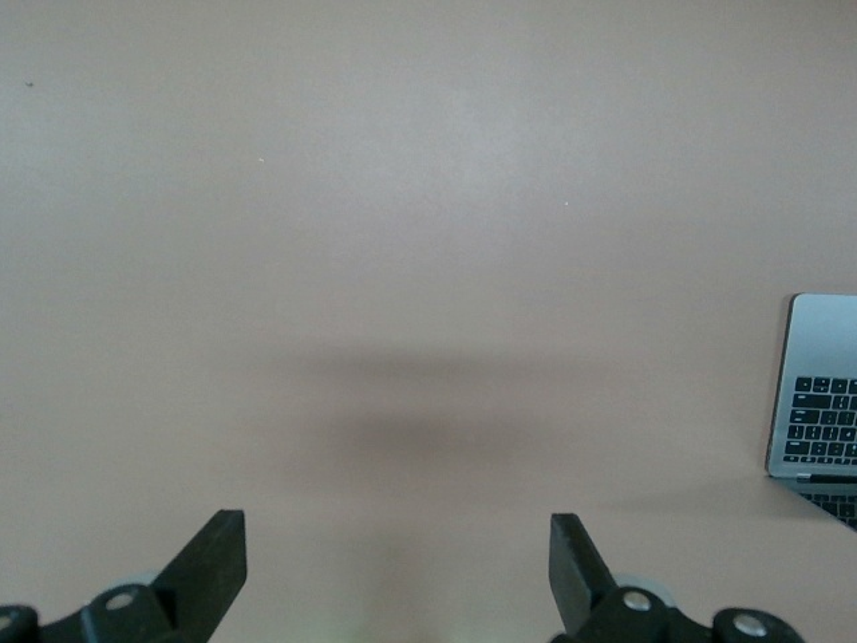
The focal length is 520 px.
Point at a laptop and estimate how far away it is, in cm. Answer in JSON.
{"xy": [810, 458], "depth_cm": 58.2}
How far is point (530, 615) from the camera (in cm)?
63.2
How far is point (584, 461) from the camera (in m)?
0.596
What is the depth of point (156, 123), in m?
0.550
